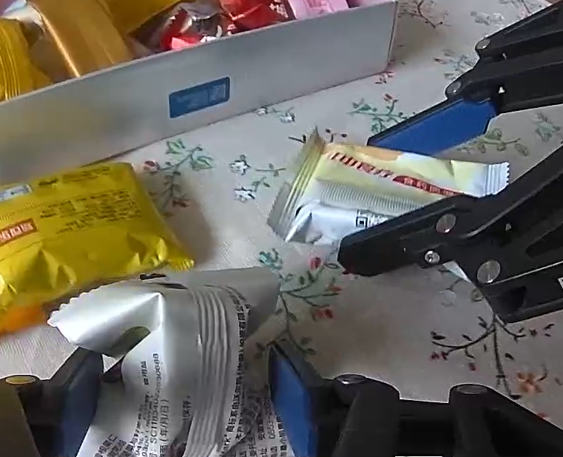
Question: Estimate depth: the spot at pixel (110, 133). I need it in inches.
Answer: Roughly 9.4 in.

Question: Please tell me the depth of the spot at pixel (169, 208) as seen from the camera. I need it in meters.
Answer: Roughly 0.231 m.

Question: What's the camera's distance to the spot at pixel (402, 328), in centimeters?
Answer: Roughly 19.5 cm.

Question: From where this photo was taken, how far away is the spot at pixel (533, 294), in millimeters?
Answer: Roughly 128 mm.

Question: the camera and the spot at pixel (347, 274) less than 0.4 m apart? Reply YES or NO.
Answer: YES.

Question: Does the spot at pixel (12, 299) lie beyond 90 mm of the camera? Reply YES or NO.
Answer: YES.

